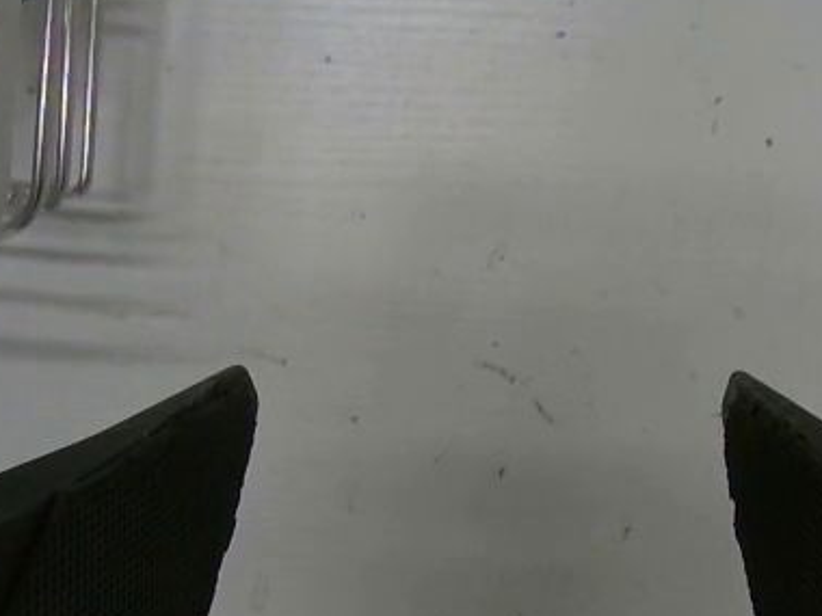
Cutting the print down the middle and keeping only the left piece, would you still have most of the dish rack at pixel (x=9, y=156)? Answer: Yes
Laying a cloth over one half of the frame, left or right, which half leaves the part of the dish rack at pixel (x=9, y=156) covered? Answer: Left
